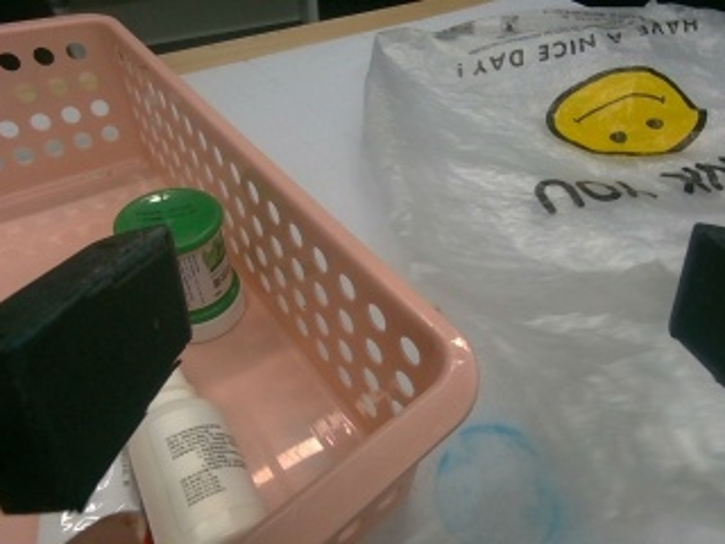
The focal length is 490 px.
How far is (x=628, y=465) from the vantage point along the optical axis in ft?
0.59

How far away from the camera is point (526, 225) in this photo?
0.28 meters

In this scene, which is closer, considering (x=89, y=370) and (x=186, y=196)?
(x=89, y=370)

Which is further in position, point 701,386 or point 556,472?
point 701,386

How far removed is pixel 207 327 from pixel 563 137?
27.3 centimetres

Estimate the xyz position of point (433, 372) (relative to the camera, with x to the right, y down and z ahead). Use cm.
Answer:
(1.9, 2.6, 12.8)

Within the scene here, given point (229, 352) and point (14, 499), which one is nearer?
point (14, 499)

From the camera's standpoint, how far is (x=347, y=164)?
32.2 cm

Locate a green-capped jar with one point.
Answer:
(189, 255)

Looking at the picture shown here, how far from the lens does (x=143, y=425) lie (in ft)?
0.54

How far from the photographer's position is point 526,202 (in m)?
0.29

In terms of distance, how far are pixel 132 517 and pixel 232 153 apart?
0.13 meters

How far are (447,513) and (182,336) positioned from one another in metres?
0.13

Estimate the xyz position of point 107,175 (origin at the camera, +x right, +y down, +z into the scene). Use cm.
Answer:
(-15.1, -5.7, 30.6)

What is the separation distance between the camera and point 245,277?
0.24 meters

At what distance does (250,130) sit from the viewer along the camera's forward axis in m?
0.35

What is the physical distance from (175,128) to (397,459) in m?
0.20

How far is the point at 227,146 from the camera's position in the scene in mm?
191
